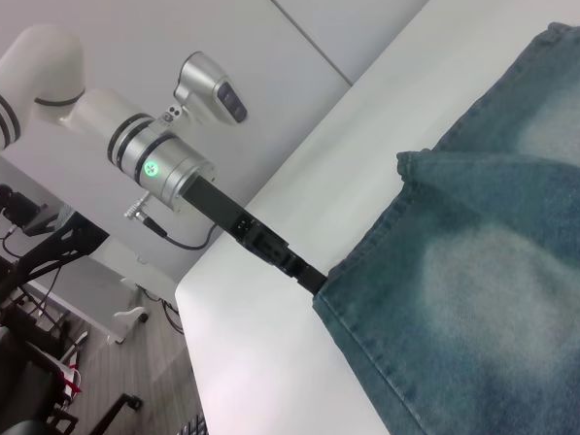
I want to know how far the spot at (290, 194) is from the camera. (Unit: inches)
Around 30.2 in.
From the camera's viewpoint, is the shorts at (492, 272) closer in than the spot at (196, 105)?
yes
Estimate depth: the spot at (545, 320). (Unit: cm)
That's 33.6 cm.
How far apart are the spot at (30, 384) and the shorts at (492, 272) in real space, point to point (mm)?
I get 2210 mm.
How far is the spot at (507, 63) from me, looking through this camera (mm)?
Roughly 560 mm.
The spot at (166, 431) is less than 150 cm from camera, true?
no
